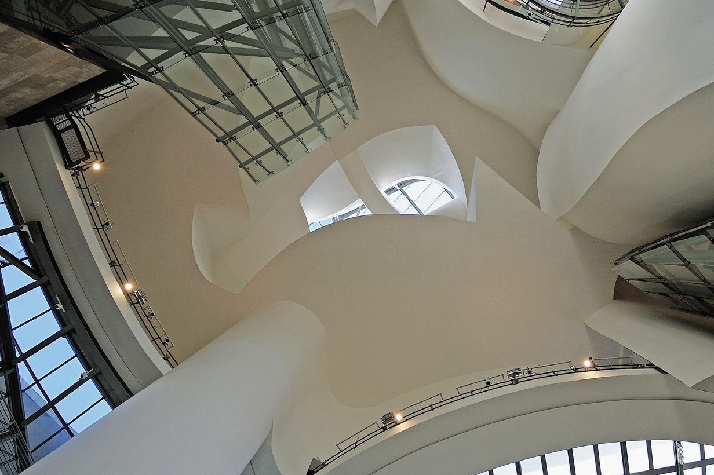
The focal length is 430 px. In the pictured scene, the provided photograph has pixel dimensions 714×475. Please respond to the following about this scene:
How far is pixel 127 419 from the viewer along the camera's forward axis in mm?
6112

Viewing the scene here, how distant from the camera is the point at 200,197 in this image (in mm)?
12241

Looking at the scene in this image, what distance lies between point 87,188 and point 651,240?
1223 centimetres

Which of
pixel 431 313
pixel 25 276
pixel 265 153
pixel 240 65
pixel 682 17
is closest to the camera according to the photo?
pixel 682 17

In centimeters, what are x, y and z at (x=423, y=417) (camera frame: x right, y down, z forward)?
(160, 431, 985)

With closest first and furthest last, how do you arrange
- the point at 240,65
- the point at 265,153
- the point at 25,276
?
the point at 240,65
the point at 265,153
the point at 25,276

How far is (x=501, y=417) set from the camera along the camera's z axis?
9864 millimetres

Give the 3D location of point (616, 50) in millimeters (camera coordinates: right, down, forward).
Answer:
(4159, -2980, 6703)

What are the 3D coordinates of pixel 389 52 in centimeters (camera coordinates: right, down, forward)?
(94, -487, 1180)

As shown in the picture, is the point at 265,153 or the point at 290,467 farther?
the point at 290,467

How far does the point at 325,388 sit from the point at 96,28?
934 cm

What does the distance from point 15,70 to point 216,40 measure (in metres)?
2.72

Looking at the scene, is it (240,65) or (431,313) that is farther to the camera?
(431,313)

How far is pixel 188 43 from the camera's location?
611 cm

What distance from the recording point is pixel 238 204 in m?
12.3

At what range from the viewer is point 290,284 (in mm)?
11985

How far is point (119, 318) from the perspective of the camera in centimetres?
958

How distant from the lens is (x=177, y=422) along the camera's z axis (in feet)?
20.5

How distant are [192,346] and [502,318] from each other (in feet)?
28.8

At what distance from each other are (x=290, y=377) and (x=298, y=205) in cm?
535

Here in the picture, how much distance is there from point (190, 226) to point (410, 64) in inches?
285

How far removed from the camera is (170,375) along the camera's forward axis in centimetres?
781
